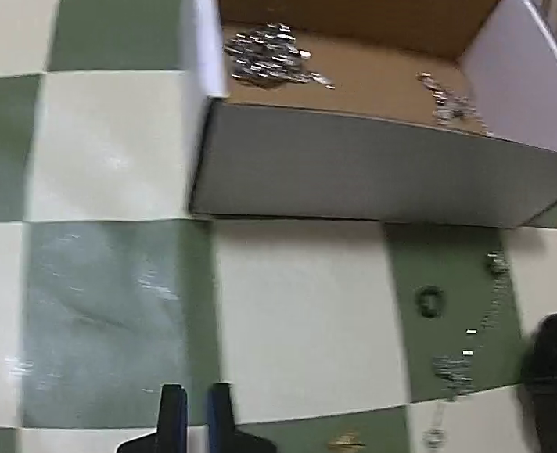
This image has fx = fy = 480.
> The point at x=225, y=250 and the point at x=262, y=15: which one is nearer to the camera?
The point at x=225, y=250, by the look of it.
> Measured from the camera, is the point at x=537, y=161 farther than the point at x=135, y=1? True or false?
False.
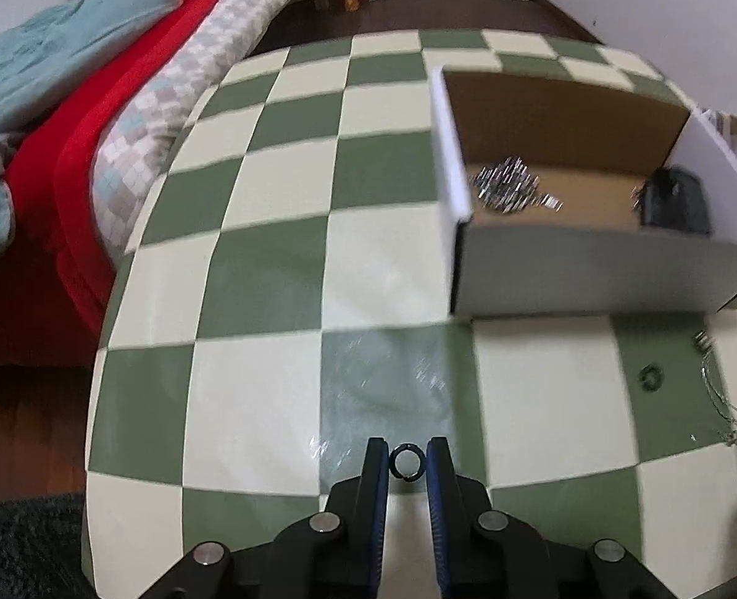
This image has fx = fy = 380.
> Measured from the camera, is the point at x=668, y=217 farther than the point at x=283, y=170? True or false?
False.
